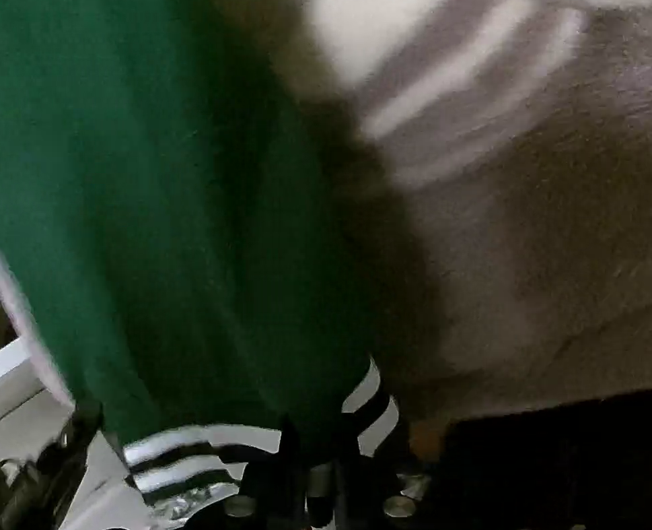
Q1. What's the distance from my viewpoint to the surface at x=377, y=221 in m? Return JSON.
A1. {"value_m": 0.152}

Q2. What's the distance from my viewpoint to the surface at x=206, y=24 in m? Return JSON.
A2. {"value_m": 0.125}

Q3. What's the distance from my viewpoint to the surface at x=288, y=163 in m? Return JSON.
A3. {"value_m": 0.133}

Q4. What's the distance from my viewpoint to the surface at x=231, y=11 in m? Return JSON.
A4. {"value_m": 0.135}

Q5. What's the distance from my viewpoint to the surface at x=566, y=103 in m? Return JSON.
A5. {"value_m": 0.101}

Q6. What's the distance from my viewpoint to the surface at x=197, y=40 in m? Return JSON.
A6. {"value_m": 0.124}

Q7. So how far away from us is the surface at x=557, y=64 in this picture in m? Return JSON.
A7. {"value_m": 0.096}

